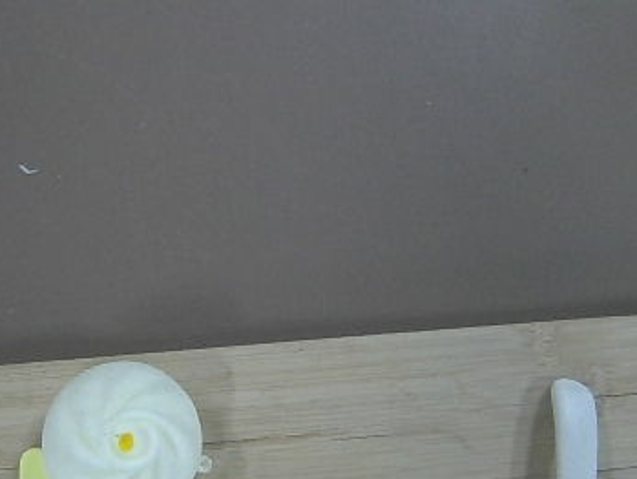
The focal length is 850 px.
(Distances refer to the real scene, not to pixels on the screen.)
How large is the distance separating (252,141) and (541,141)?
0.13 meters

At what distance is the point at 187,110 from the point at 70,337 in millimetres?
110

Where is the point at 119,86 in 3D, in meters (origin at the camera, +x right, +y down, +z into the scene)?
(-0.086, -0.066, 0.366)

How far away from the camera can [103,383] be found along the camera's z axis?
29.6cm

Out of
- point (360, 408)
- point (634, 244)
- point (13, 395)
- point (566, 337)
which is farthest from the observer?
point (634, 244)

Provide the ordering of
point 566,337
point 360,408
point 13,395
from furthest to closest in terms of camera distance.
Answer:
point 566,337, point 360,408, point 13,395

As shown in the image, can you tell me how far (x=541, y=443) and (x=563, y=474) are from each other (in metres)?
0.02

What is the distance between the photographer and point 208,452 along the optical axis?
0.33 m

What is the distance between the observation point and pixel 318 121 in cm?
38.2

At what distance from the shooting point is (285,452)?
337 millimetres

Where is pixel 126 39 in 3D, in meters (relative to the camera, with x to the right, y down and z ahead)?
(-0.083, -0.086, 0.370)

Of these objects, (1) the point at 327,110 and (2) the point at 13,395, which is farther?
(1) the point at 327,110

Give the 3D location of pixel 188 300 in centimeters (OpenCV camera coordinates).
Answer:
(-5.5, 2.6, 35.5)

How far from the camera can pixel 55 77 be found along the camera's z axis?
36.0 centimetres

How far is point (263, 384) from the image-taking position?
0.34 m

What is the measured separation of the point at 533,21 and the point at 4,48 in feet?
0.78

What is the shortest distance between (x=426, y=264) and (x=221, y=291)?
0.09 m

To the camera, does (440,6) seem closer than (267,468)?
No

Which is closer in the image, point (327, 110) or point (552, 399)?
point (552, 399)

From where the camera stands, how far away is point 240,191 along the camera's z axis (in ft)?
1.21

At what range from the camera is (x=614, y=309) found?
394 mm

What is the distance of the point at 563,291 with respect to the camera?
1.282 ft

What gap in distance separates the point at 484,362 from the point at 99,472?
167 mm
